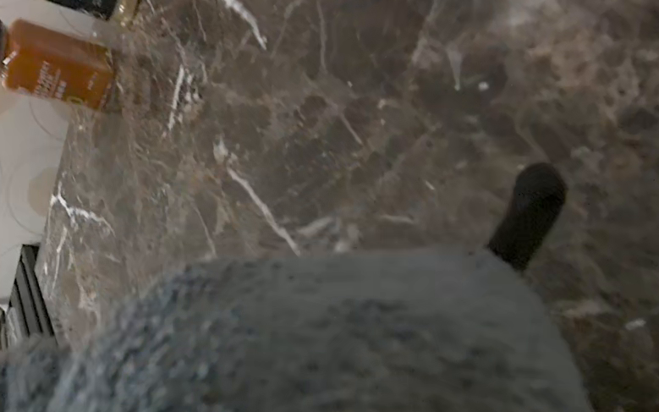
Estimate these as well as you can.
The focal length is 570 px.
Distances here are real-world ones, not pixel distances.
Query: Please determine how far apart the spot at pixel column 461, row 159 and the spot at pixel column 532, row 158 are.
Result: 22 mm
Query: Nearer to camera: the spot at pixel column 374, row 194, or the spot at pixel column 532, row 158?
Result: the spot at pixel column 532, row 158
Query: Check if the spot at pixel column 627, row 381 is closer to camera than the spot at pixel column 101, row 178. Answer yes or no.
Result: yes
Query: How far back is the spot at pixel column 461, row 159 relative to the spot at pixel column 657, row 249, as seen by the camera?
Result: 40 mm
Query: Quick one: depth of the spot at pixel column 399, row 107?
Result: 214 mm
